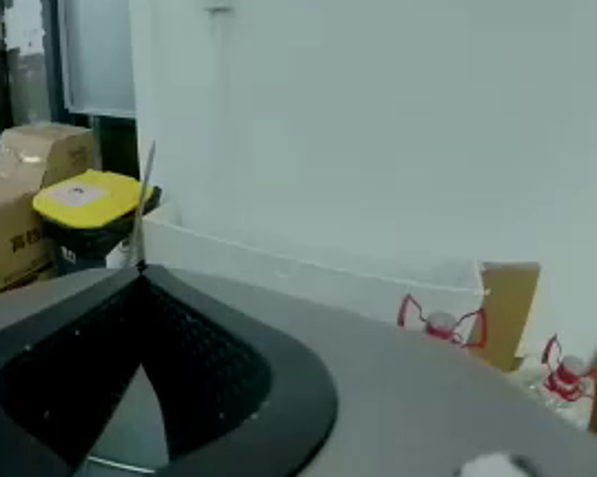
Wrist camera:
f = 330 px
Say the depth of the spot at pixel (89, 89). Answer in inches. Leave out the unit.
58.9
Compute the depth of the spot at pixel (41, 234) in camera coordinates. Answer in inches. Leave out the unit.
48.7
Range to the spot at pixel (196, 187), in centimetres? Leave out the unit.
117.1
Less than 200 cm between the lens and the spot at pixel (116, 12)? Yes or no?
Yes
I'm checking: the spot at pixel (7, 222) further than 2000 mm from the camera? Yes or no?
No
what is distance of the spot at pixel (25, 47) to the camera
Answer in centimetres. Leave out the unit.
142.8
